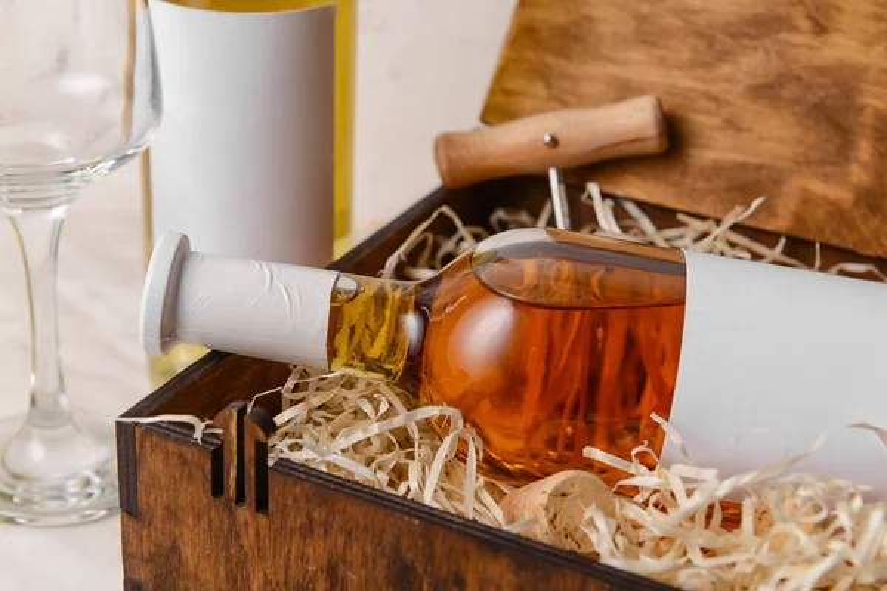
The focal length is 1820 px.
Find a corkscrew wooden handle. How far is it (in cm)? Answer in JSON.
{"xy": [553, 142], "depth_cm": 72.6}
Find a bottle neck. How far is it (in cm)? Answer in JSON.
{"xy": [246, 308], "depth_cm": 53.3}
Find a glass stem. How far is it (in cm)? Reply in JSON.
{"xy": [42, 311], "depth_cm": 63.4}
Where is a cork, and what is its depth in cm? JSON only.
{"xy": [559, 508], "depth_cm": 51.4}
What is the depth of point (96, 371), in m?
0.721
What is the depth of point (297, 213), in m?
0.690
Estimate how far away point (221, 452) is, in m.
0.513
